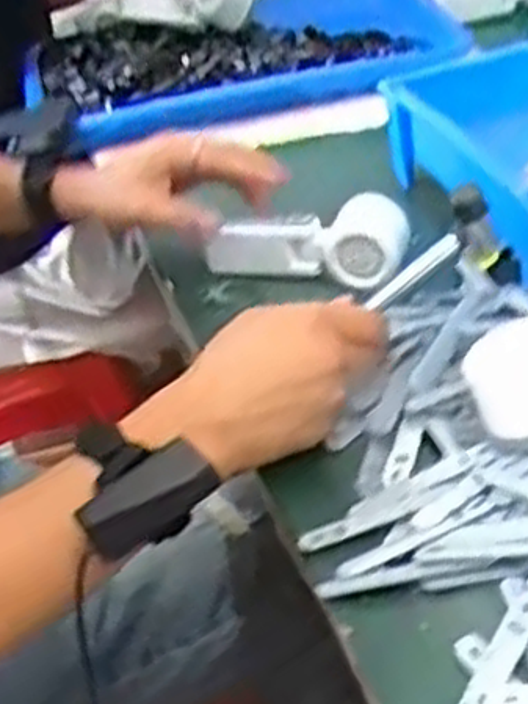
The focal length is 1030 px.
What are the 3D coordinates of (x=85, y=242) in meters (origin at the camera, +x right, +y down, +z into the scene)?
(-0.209, -0.126, 1.287)

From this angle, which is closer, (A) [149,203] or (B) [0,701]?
(B) [0,701]

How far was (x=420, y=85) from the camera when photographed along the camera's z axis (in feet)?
3.18

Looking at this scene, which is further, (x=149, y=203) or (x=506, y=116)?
(x=506, y=116)

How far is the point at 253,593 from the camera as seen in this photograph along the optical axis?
0.73 m

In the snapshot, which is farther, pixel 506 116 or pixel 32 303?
pixel 32 303

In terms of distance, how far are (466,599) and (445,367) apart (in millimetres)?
182

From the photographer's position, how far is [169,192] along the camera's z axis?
33.74 inches

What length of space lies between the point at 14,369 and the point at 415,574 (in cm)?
98.7

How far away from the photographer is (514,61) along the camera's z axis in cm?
96.9

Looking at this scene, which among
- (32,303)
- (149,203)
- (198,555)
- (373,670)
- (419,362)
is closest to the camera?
(373,670)

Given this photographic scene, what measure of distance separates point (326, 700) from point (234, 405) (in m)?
0.38

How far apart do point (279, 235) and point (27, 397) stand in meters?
0.74

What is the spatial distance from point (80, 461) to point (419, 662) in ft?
0.68

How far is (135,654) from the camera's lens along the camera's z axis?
27.15 inches

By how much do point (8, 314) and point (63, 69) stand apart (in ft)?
1.01

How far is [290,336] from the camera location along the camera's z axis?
62.0cm

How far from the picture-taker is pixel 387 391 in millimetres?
655

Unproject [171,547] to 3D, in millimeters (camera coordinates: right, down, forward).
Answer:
(-66, 140, 736)

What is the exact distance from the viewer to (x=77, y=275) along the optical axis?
1354 millimetres

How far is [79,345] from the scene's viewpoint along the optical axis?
4.629 feet

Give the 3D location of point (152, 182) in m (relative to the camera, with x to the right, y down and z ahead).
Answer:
(-0.085, -0.130, 0.851)

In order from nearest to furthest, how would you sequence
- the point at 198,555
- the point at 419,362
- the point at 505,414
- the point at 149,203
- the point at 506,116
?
the point at 505,414, the point at 419,362, the point at 198,555, the point at 149,203, the point at 506,116
